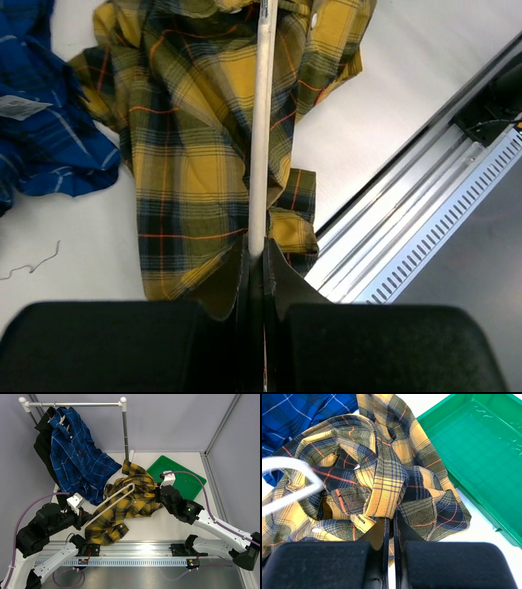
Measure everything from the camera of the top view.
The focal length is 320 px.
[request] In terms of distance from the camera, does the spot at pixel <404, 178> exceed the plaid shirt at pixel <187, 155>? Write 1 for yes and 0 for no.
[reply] 1
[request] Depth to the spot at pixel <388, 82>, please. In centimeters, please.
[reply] Looks like 50.2 centimeters.
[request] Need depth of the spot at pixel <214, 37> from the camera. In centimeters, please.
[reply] The camera is 29.9 centimeters from the spot at pixel <214, 37>.
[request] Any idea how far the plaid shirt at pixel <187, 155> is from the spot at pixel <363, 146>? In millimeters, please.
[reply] approx 269 millimeters
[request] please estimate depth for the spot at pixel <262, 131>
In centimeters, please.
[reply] Depth: 13.4 centimeters.
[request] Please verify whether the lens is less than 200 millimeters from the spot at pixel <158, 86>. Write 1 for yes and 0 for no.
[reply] 0
